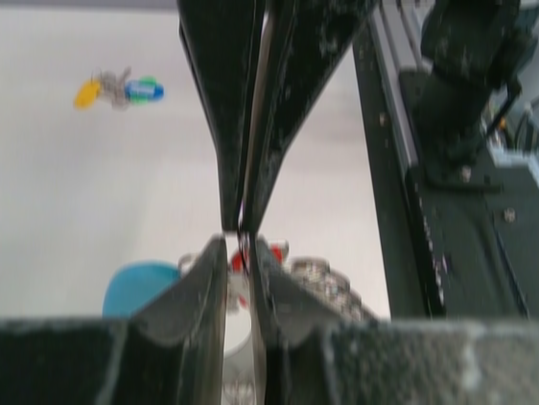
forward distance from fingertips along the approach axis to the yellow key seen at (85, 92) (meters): 0.34
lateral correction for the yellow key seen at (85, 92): left
